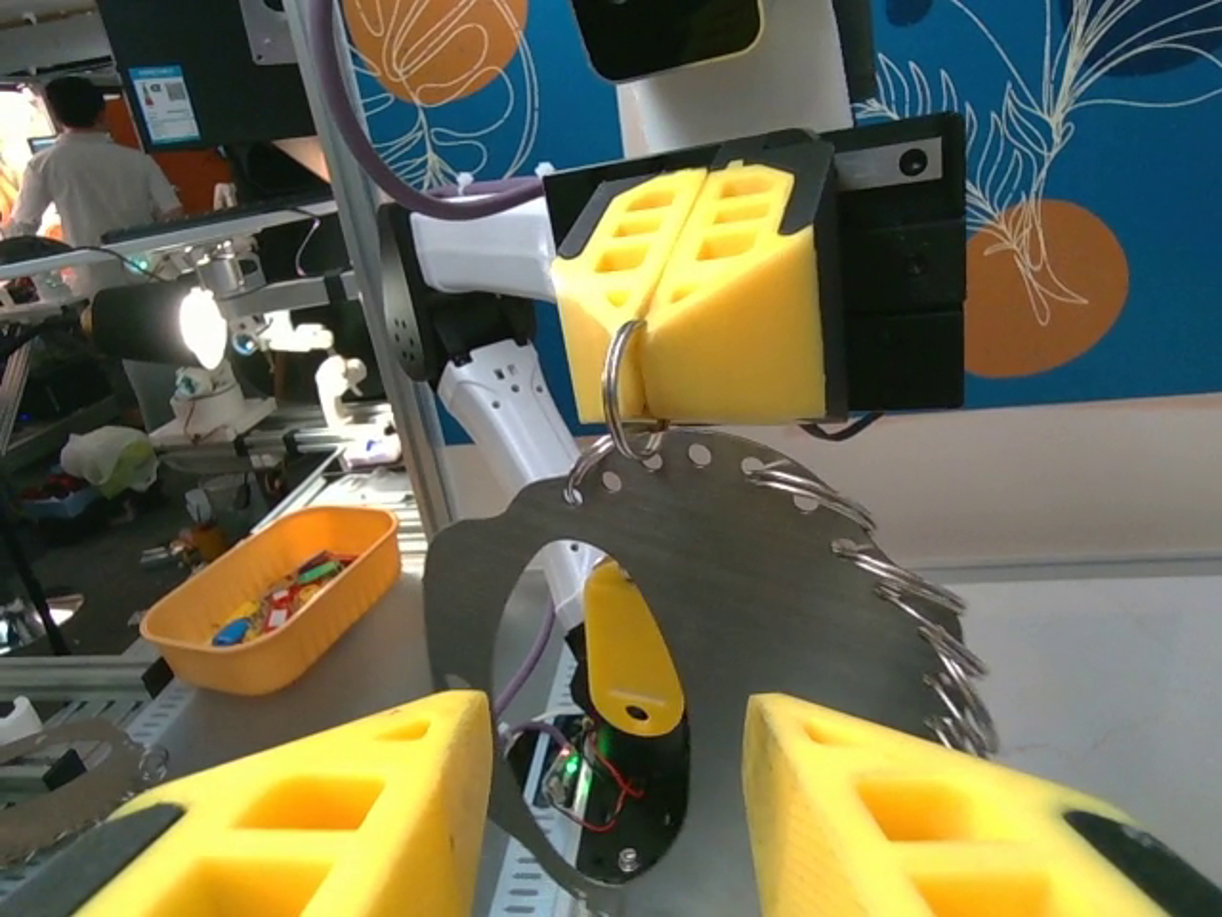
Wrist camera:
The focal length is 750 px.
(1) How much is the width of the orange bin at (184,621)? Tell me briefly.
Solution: Edge to edge, the orange bin at (184,621) spans 0.247 metres.
